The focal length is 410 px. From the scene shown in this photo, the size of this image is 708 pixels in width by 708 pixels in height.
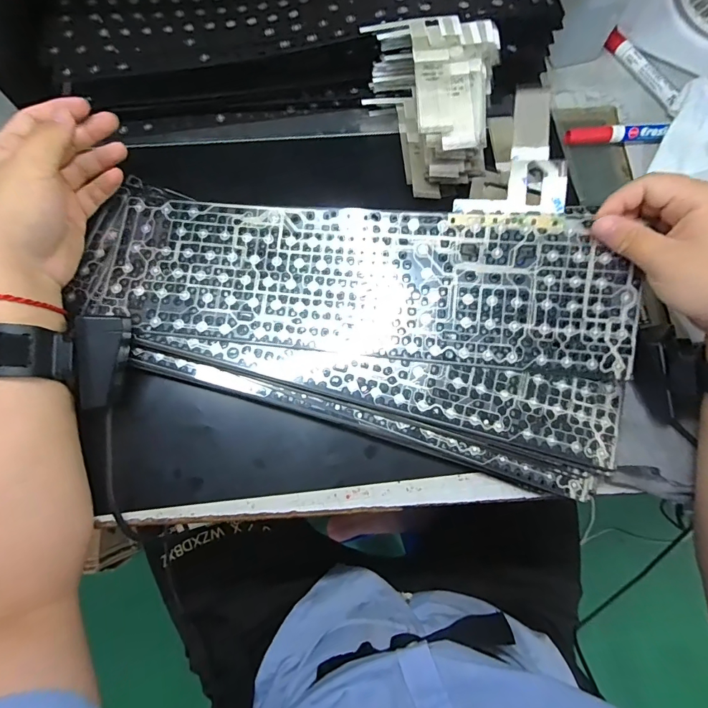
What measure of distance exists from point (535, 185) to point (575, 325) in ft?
0.375

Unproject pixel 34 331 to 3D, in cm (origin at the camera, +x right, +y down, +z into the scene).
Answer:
(-22.3, -1.6, 28.5)

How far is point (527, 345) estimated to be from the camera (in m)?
0.328

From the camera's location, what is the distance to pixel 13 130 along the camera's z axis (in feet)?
0.987

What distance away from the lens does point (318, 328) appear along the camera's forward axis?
33.5cm

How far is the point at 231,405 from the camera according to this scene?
13.20 inches

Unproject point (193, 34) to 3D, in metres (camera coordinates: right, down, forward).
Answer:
(-0.144, -0.287, 0.368)

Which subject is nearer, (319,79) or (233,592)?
(319,79)

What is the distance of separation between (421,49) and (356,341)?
242 millimetres

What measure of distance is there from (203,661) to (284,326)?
1.439 feet

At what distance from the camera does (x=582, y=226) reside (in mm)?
313

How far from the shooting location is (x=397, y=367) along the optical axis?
1.080 ft

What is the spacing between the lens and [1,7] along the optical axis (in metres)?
0.342

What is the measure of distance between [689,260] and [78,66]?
1.691 feet

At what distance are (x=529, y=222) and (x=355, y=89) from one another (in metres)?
0.229

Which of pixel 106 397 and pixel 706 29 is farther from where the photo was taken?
pixel 706 29

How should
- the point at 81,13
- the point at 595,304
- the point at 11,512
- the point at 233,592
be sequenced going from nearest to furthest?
the point at 11,512, the point at 595,304, the point at 81,13, the point at 233,592

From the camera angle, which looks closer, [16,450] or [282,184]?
[16,450]

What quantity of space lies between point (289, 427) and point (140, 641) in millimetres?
462

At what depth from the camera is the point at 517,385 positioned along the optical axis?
0.327 meters

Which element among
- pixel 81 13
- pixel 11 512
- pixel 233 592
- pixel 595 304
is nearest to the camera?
pixel 11 512

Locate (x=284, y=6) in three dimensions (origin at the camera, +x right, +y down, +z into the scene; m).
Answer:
(-0.063, -0.315, 0.371)

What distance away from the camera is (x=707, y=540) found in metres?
0.329
